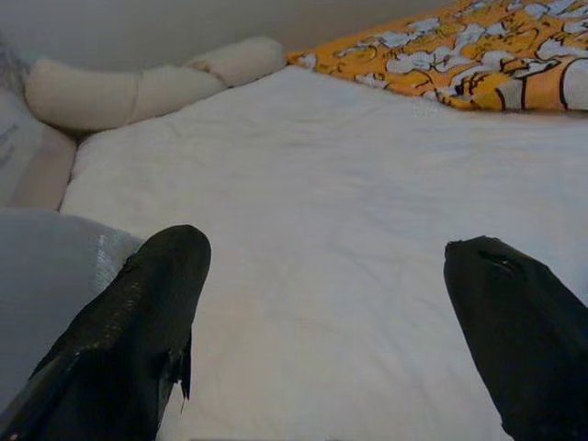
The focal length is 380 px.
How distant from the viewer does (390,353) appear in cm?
32.9

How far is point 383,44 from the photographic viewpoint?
1.151 metres

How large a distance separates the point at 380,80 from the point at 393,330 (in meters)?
0.699

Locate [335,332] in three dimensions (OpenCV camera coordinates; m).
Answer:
(0.037, 0.103, 0.357)

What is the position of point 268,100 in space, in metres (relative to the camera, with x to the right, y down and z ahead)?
(-0.071, -0.308, 0.953)

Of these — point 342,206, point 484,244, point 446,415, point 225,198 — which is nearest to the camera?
point 484,244

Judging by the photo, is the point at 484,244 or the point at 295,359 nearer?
the point at 484,244

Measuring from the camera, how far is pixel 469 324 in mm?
89

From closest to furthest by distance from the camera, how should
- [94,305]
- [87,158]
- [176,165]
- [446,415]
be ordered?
[94,305], [446,415], [176,165], [87,158]

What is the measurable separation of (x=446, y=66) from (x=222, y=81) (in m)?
0.635

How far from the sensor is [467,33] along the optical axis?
3.483 feet

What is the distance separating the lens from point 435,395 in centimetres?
29.6

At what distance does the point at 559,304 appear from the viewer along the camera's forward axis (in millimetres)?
67

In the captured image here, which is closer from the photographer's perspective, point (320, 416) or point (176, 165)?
point (320, 416)

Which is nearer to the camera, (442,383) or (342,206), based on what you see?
(442,383)

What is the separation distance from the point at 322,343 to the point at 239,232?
0.222 meters

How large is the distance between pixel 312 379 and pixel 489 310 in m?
0.270

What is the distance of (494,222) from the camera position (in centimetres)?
43.6

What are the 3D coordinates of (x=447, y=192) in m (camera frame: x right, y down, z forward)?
(0.200, -0.040, 0.501)

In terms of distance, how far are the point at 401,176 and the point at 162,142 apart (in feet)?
1.907

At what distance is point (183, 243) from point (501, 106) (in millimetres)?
701

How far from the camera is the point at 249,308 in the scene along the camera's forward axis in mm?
401

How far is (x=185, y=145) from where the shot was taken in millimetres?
837
